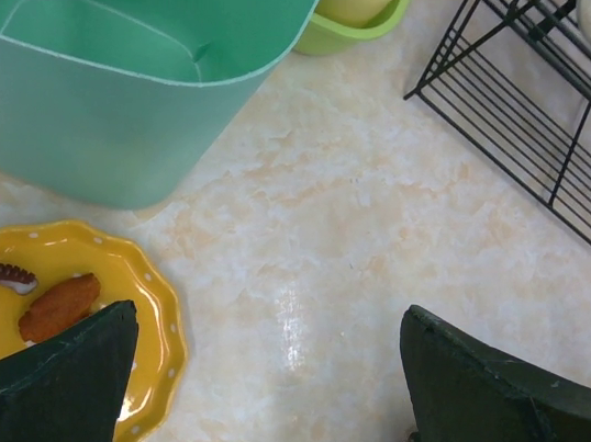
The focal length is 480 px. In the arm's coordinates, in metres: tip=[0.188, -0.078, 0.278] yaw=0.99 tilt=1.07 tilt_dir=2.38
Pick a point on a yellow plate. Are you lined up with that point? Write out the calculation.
Yellow plate: pixel (153, 310)
Spot straight below the gripper: (164, 330)
Offset right in the image: about -0.009 m
Offset up in the image: about 0.016 m
Image right, in the arm's axes = (cos(yaw), sin(yaw)) = (cos(0.99), sin(0.99)) = (0.549, 0.836)
Image up, in the arm's axes = (-sin(yaw), cos(yaw)) = (-0.836, 0.549)
Move = offset right * image right + offset up * image up = -0.009 * (0.549, 0.836) + 0.016 * (-0.836, 0.549) = (-0.018, 0.001) m
New position = tip + move = (0.188, -0.078) + (-0.018, 0.001) = (0.170, -0.077) m
Distance to move = sqrt((-0.018)^2 + 0.001^2) = 0.018 m
Lined up (within 0.02 m)? 0.018 < 0.02, so yes
